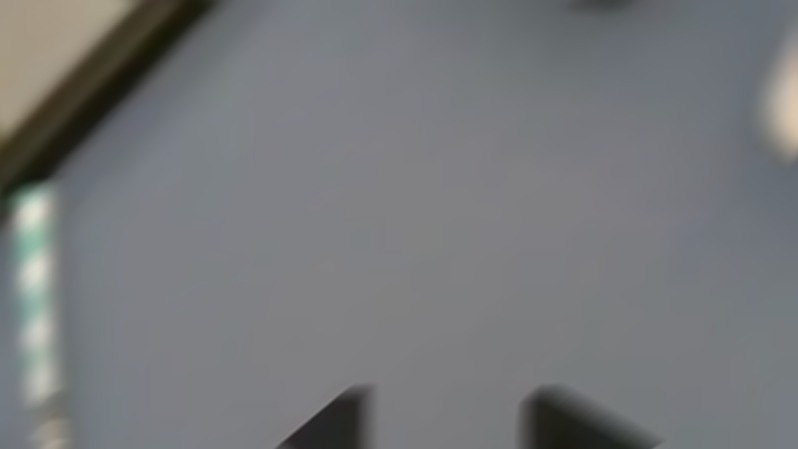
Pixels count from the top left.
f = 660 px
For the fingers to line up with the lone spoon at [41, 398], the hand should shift 0.16 meters left.
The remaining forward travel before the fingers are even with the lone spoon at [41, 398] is 0.16 meters.
